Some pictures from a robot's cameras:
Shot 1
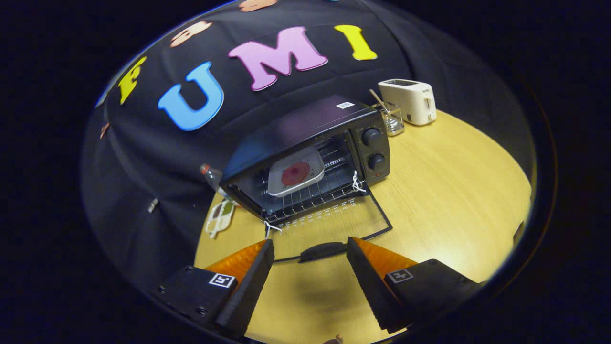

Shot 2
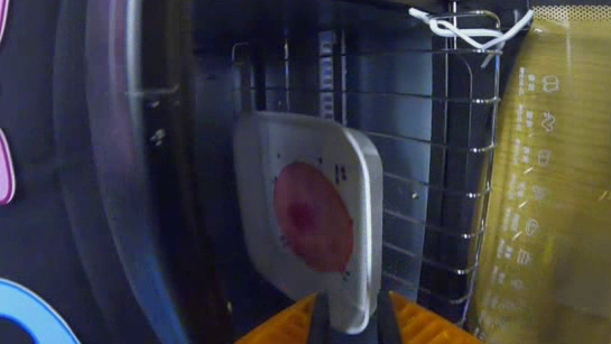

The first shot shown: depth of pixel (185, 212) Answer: 68.3 cm.
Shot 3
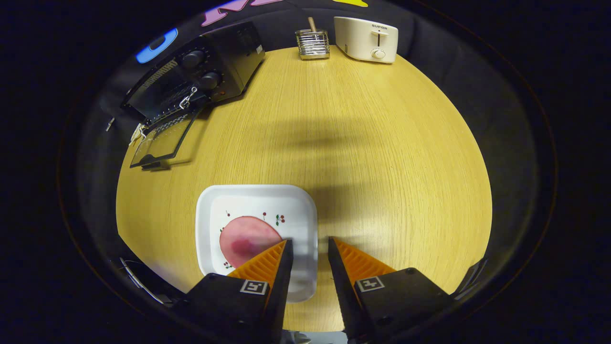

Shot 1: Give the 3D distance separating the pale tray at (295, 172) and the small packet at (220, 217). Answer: 36.7 cm.
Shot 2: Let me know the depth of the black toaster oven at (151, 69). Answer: 9.2 cm.
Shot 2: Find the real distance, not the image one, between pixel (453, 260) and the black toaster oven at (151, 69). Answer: 21.0 cm.
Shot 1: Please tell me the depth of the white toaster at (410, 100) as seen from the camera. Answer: 37.5 cm.
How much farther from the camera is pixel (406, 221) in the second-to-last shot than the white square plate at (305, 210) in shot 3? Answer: 8.9 cm.
